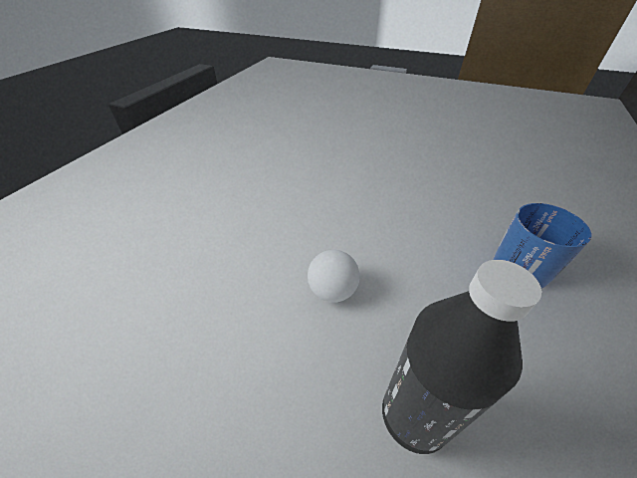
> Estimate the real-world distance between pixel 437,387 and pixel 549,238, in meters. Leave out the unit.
0.36
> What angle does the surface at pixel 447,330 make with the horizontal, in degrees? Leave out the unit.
64
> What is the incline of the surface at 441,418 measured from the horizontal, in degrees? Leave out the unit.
90
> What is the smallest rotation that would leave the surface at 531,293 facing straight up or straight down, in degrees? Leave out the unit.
0
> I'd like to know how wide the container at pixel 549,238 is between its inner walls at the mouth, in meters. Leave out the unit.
0.08
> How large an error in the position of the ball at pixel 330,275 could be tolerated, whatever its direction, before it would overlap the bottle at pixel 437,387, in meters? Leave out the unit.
0.10
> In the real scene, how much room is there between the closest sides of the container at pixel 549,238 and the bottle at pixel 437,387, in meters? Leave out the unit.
0.19
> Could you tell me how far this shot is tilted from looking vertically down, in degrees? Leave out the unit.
45
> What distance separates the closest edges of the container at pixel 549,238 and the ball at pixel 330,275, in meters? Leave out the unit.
0.20
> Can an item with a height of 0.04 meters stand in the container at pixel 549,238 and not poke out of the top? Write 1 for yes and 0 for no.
1
